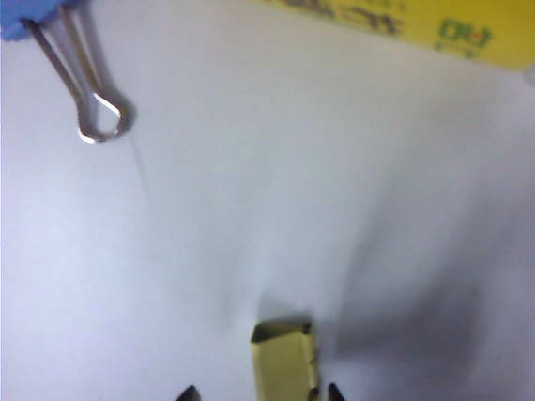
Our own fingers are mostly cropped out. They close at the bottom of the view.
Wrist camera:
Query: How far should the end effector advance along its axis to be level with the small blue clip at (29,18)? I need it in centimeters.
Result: 5.6 cm
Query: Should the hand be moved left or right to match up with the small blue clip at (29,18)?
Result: left
